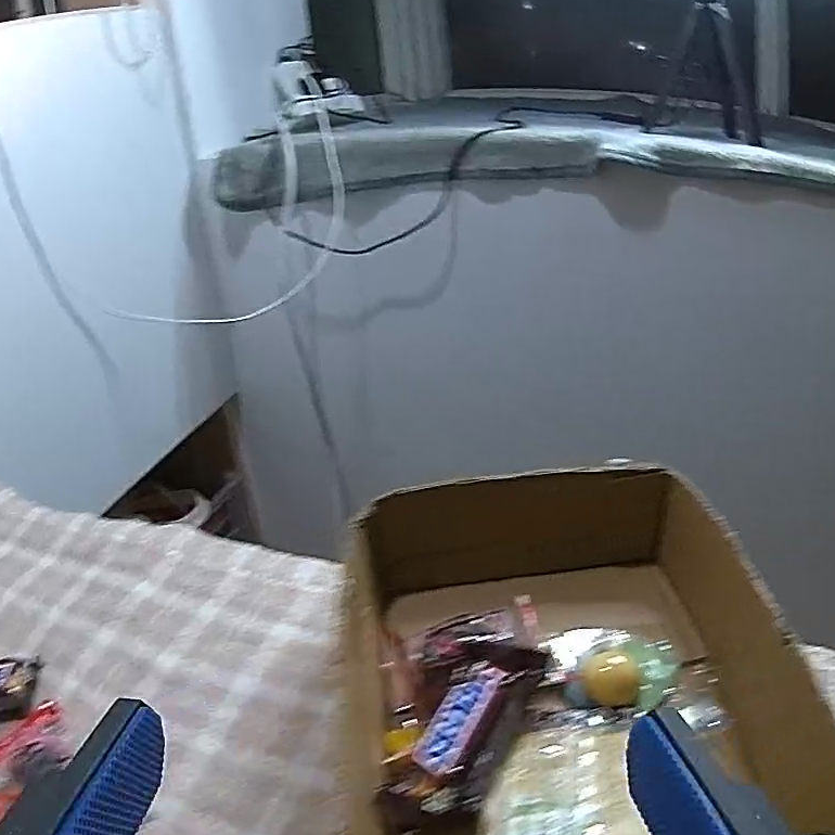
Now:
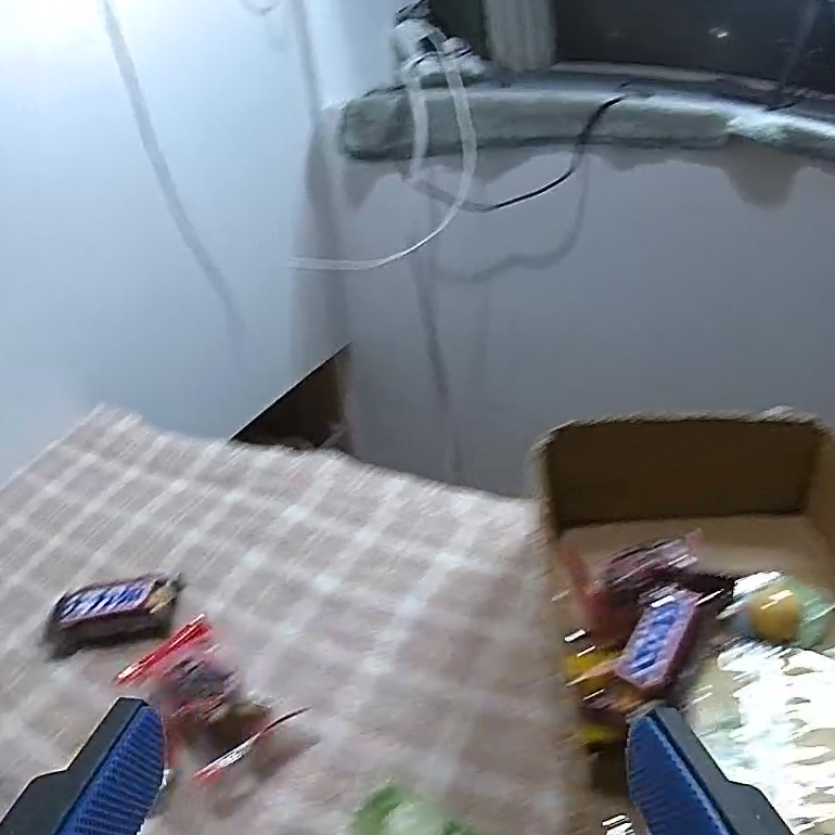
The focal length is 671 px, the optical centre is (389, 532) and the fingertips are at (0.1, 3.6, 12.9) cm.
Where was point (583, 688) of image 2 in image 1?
[392, 769]
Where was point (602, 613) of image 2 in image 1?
[419, 688]
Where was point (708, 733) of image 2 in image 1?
[509, 817]
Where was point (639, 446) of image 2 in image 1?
[469, 508]
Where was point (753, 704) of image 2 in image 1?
[562, 785]
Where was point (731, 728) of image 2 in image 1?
[538, 810]
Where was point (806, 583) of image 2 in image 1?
[651, 642]
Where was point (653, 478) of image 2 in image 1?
[486, 541]
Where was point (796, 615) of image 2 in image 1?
[634, 678]
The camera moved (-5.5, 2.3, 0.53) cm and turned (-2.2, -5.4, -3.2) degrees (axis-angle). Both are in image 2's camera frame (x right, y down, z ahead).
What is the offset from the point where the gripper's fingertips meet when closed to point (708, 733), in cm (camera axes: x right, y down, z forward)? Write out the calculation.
In image 1: (509, 817)
Lens distortion: too large to triangulate
Depth by eye ≈ 20.7 cm
Right of the camera ≈ 11.1 cm
Down from the camera ≈ 7.0 cm
From the fingertips = (right, down, depth) − fingertips = (11.1, 7.0, 20.7) − (0.1, 3.6, 12.9) = (11.0, 3.4, 7.8) cm
Between the fingers? no
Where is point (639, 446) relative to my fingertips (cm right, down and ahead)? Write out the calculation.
In image 1: (469, 508)
Lens distortion: too large to triangulate
Depth by eye ≈ 31.9 cm
Right of the camera ≈ 12.5 cm
Down from the camera ≈ -4.4 cm
From the fingertips = (right, down, depth) − fingertips = (12.5, -4.4, 31.9) − (0.1, 3.6, 12.9) = (12.4, -8.0, 19.0) cm
Between the fingers? no
